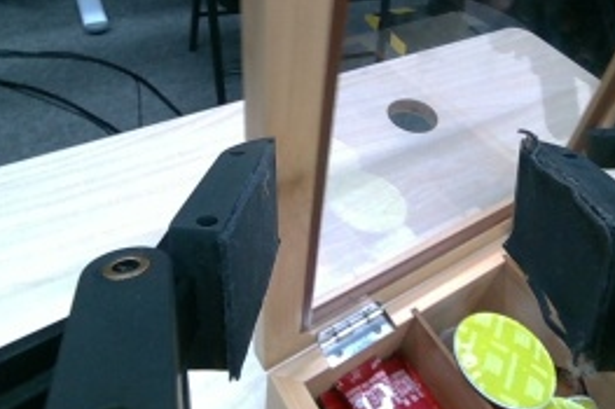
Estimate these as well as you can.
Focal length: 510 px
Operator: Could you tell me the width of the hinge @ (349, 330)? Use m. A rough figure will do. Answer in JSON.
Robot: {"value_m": 0.02}
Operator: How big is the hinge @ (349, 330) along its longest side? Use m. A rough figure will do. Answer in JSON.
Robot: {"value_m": 0.04}
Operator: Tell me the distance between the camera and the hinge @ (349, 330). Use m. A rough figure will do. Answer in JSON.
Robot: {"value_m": 0.25}
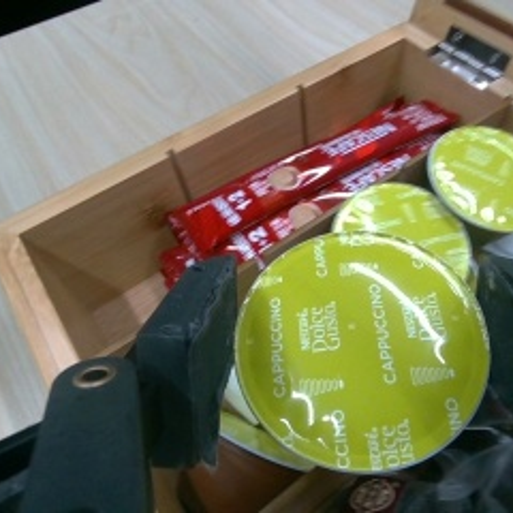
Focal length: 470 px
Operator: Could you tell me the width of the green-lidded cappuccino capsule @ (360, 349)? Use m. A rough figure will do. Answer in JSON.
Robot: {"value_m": 0.04}
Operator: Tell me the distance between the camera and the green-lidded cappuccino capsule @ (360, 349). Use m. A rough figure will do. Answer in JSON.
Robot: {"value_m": 0.08}
